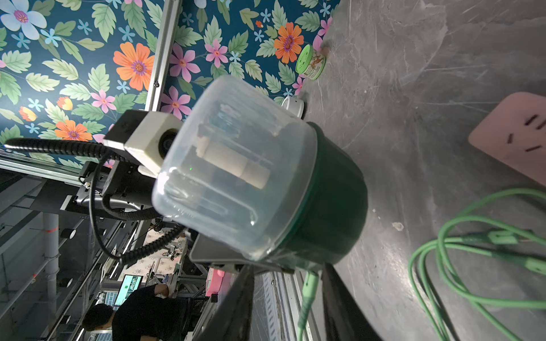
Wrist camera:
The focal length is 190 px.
Give me the in-plane correction for aiming the gripper at the pink power strip located at <503, 137>.
A) right: 0.177 m, then down: 0.038 m B) left: 0.177 m, then up: 0.038 m C) left: 0.177 m, then down: 0.038 m D) right: 0.177 m, then up: 0.038 m

D

Tell me the along-axis distance from the gripper's tips to the pink power strip located at <503, 137>.
A) 0.085 m B) 0.042 m

A

